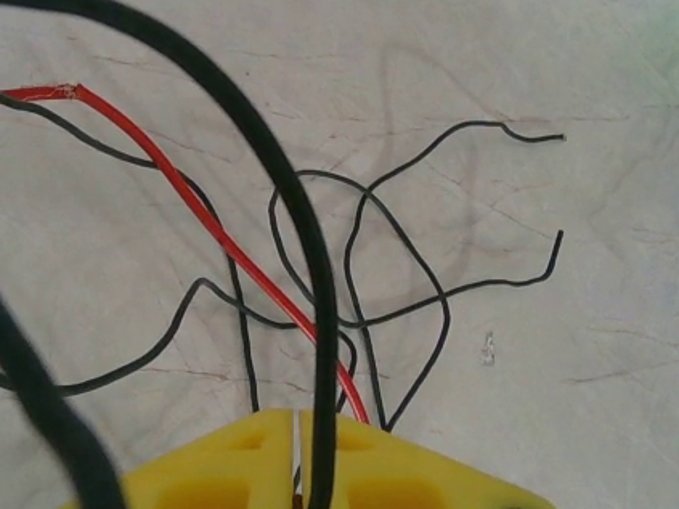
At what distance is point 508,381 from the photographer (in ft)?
0.70

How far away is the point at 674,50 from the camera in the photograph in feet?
0.97

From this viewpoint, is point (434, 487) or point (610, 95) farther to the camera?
point (610, 95)

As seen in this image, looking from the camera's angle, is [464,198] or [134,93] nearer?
[134,93]

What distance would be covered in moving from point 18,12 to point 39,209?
0.07 metres

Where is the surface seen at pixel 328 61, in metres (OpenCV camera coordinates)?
(-0.004, -0.070, 0.224)

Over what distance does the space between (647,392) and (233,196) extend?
161mm

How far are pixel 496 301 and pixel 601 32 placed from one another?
0.14 metres

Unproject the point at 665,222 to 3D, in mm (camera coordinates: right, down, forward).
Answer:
(131, -13, 262)

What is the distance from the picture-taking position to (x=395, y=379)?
0.20 m

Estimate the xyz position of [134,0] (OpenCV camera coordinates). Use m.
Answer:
(-0.069, -0.085, 0.202)

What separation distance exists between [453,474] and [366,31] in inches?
7.64

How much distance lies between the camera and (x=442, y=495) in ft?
0.23

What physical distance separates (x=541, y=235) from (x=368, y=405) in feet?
0.31

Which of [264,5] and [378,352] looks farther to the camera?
[264,5]

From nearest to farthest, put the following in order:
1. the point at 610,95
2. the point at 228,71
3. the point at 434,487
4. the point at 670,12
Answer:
1. the point at 434,487
2. the point at 228,71
3. the point at 610,95
4. the point at 670,12

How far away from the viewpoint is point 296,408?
0.19 meters

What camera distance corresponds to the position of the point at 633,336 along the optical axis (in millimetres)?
239

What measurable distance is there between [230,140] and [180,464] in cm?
14.2

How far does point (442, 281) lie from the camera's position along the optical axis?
21.6 centimetres

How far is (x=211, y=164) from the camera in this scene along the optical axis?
0.645 feet

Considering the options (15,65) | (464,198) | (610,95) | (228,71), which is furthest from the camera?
(610,95)

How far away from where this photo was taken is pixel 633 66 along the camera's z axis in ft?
0.93
